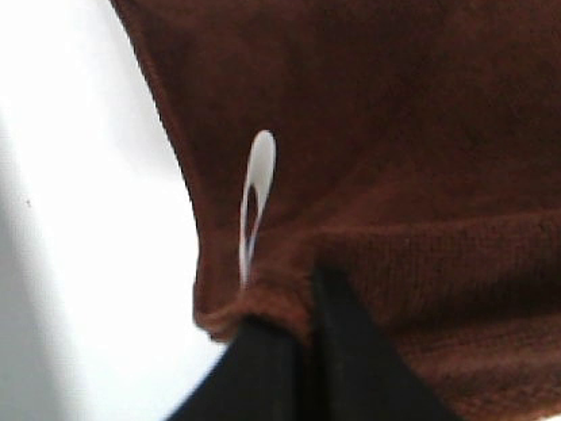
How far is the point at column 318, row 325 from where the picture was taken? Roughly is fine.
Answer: 0.10 m.
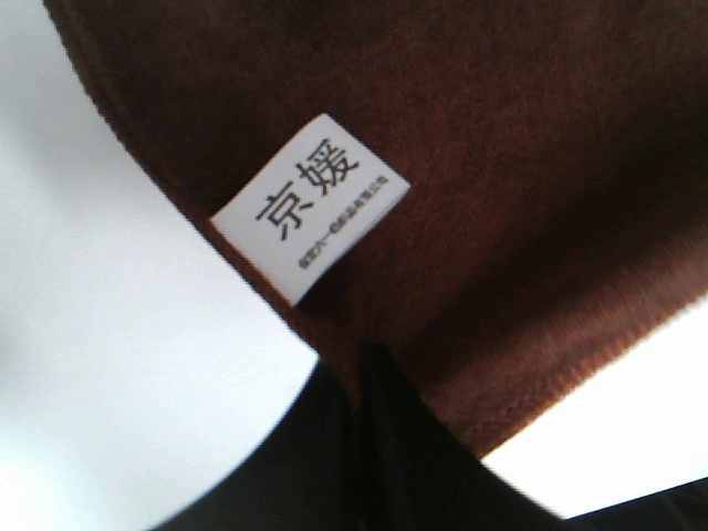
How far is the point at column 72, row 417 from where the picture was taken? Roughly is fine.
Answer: 0.19 m.
